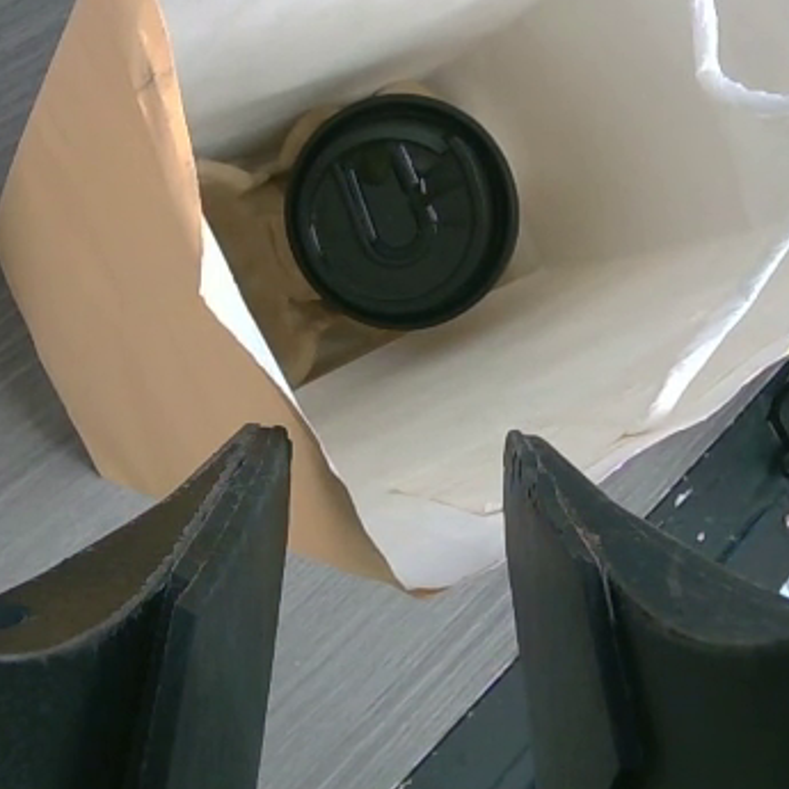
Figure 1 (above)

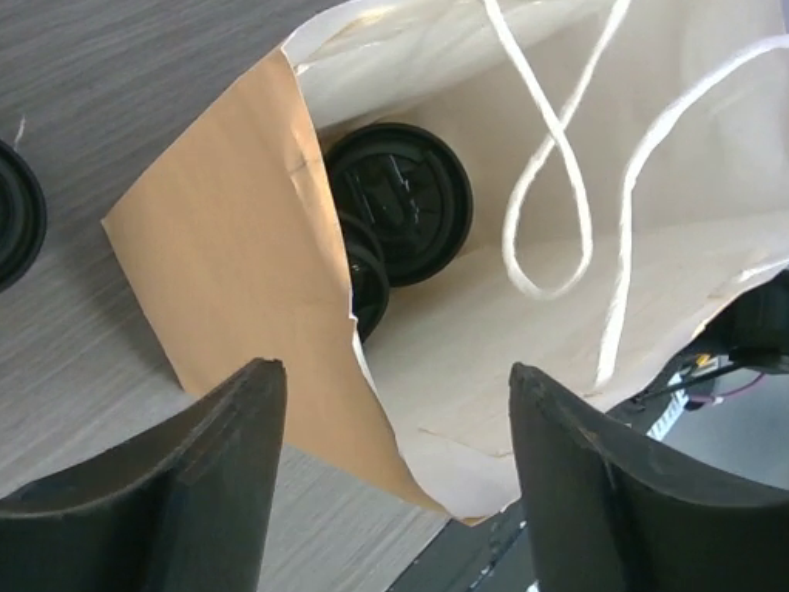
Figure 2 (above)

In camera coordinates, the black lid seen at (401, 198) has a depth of 31.2 cm.
